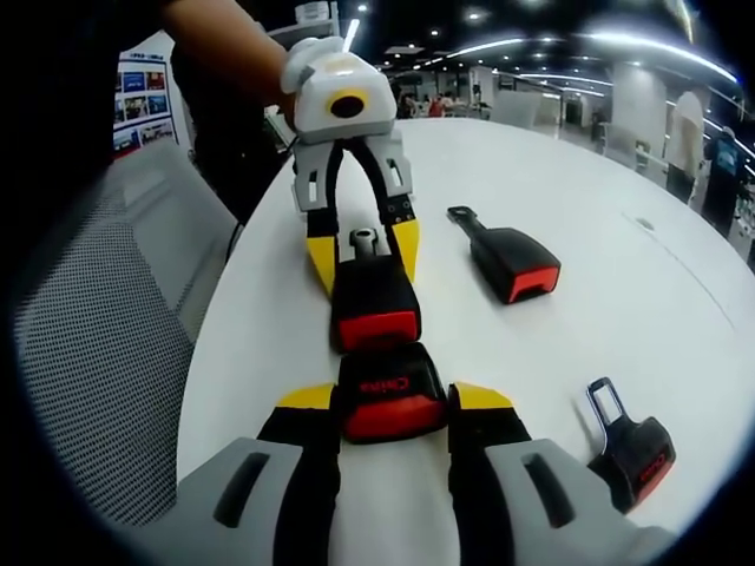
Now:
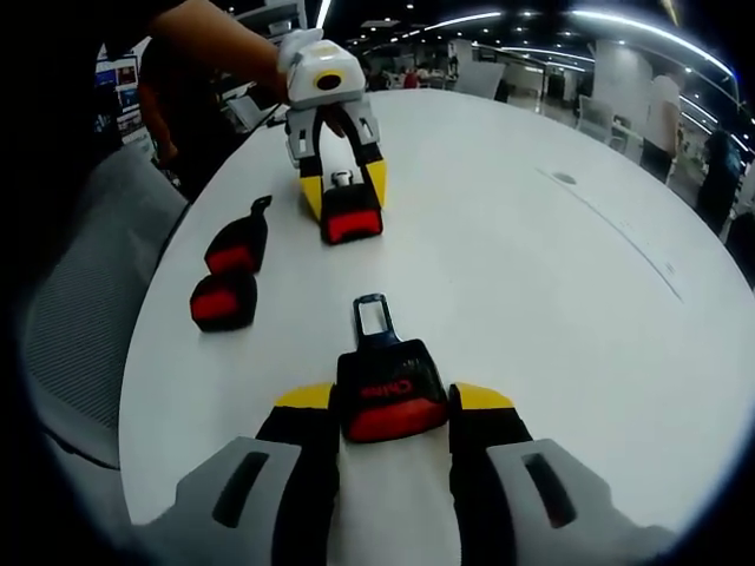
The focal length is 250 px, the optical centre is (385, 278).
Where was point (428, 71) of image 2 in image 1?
[452, 99]
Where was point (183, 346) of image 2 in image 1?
hidden
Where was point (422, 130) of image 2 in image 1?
[500, 165]
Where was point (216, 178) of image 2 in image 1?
[273, 196]
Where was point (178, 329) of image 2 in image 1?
hidden
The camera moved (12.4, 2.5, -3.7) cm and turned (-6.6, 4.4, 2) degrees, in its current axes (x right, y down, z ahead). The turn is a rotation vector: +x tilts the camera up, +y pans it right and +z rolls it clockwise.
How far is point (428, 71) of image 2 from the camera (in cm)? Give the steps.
Match in image 1: (452, 99)
Lens distortion: too large to triangulate
Depth by eye: about 387.2 cm
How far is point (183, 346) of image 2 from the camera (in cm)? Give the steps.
Match in image 1: hidden, so can't triangulate
Depth by eye: about 15.2 cm
